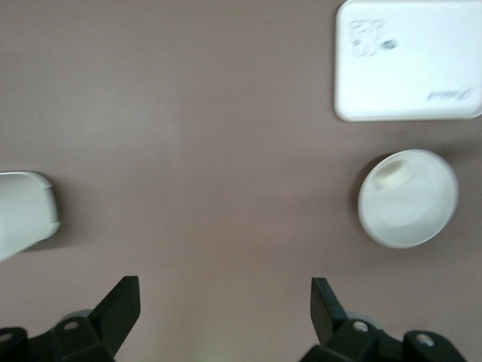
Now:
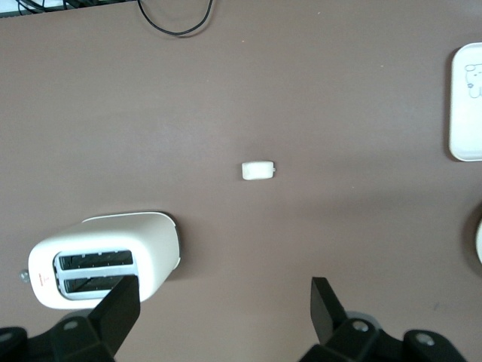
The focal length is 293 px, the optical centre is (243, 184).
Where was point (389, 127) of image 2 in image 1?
[277, 83]
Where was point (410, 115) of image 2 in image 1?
[298, 71]
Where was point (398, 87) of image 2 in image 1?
[286, 41]
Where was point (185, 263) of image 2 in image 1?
[65, 229]
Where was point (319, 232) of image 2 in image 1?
[207, 194]
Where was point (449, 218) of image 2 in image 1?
[337, 179]
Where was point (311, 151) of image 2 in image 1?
[196, 108]
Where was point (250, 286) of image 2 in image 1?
[137, 251]
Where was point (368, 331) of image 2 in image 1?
on the gripper
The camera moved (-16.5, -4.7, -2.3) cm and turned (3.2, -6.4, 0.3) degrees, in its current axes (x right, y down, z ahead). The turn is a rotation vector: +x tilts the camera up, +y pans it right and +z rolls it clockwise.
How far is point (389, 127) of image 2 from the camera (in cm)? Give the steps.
Same point in image 1: (277, 83)
Lens distortion: small
With the camera's turn undone = (277, 83) rotated by (-3.2, 6.4, -0.3) degrees = (309, 99)
Disparity in x = 309 - 389 = -80 px
Pixels from centre = 309 - 243 = 66 px
Depth = (focal length * move right - pixels from centre * move ahead) / disparity = (293 * (-16.5) - 66 * (-2.3)) / (-80) = (-4834.5 - (-151.8)) / (-80) = -4682.7 / (-80) = 58.5 cm
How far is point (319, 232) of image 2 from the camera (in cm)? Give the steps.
Same point in image 1: (207, 194)
Lens distortion: small
With the camera's turn undone = (207, 194) rotated by (-3.2, 6.4, -0.3) degrees = (240, 210)
Disparity in x = 240 - 319 = -79 px
Pixels from centre = 240 - 243 = -3 px
Depth = (focal length * move right - pixels from centre * move ahead) / disparity = (293 * (-16.5) - (-3) * (-2.3)) / (-79) = (-4834.5 - 6.9) / (-79) = -4841.4 / (-79) = 61.3 cm
